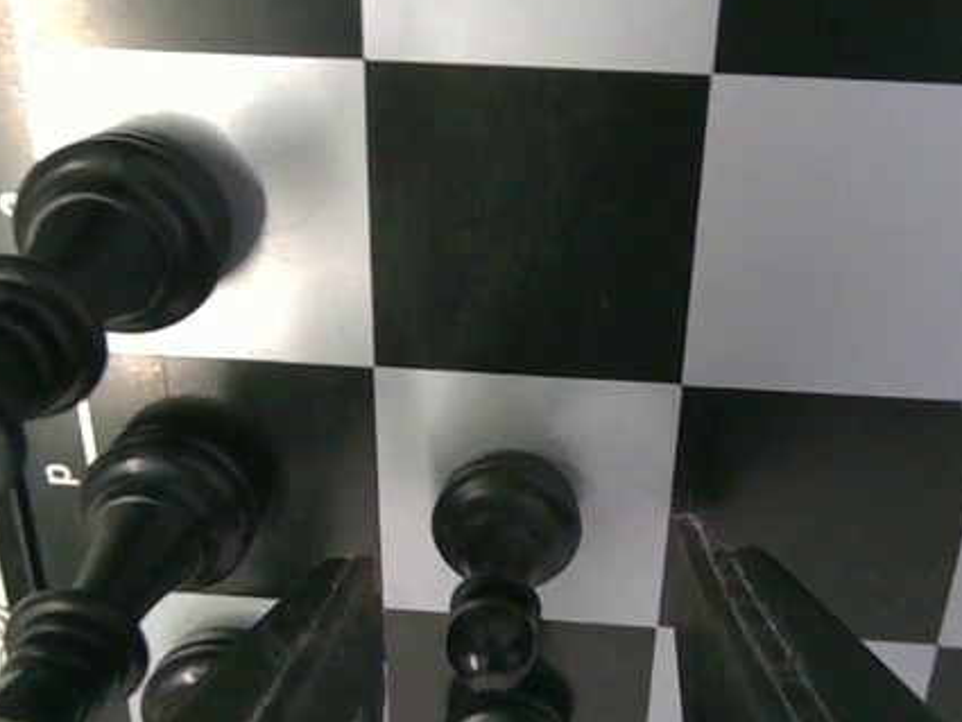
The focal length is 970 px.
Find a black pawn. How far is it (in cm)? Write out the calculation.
Position in the image: (508, 530)
Opposite edges: (507, 451), (507, 686)
Span in pixels = 686 - 451 = 235 px
True span ≈ 2.3 cm
Depth = focal length · true span / span in pixels = 970 · 2.3 / 235 = 9.5 cm
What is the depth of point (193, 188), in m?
0.091
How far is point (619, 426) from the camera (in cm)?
10.1
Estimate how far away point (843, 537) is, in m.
0.105
